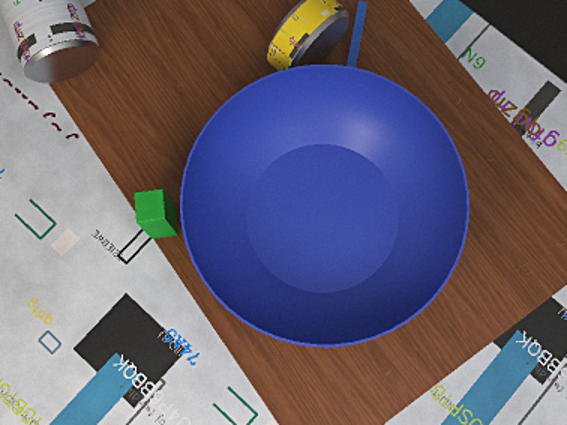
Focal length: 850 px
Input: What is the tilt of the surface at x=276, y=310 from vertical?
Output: Approx. 48°
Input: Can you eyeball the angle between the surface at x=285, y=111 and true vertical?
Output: Approx. 45°
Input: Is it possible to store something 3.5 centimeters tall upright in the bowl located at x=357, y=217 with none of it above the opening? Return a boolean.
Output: True
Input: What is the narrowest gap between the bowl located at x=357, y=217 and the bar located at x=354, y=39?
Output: Approx. 3.2 centimeters
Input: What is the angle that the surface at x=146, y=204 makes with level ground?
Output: Approx. 0°
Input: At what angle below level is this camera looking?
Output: Approx. 78°
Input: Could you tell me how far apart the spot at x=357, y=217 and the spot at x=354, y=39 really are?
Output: Approx. 17.8 centimeters
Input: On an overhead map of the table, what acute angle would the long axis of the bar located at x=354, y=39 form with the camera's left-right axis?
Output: Approx. 79°
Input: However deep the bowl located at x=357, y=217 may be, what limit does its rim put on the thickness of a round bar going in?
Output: Approx. 24.2 centimeters
